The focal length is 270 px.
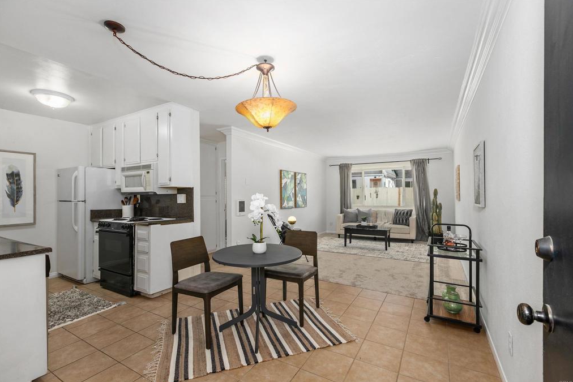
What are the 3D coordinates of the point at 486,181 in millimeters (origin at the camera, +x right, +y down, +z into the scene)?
(1691, -81, 2273)

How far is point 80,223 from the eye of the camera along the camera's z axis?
378 centimetres

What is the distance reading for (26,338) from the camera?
1.74m

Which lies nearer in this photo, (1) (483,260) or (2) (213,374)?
(2) (213,374)

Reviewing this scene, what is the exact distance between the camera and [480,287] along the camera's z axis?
8.67 ft

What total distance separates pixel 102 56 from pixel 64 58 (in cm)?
34

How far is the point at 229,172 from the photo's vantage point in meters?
4.73

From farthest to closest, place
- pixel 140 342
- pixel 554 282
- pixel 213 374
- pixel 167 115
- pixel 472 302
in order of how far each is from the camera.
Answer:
pixel 167 115 > pixel 472 302 > pixel 140 342 > pixel 213 374 > pixel 554 282

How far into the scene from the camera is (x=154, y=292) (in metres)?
3.25

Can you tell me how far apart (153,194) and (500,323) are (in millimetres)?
4392

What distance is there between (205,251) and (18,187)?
3.09m

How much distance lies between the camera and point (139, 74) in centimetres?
270

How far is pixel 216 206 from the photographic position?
586cm

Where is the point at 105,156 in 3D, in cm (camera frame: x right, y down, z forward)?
(-287, -55, 429)

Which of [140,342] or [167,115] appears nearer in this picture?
[140,342]

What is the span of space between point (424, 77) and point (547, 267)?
261cm

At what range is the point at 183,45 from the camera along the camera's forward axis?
2180mm

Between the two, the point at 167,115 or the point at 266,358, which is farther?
the point at 167,115

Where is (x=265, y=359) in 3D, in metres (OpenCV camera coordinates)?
(-0.16, 1.28, 2.04)

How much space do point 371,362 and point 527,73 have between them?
6.69 ft

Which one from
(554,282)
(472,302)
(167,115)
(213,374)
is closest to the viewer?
(554,282)

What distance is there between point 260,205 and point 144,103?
2378mm

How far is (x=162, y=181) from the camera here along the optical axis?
358 cm
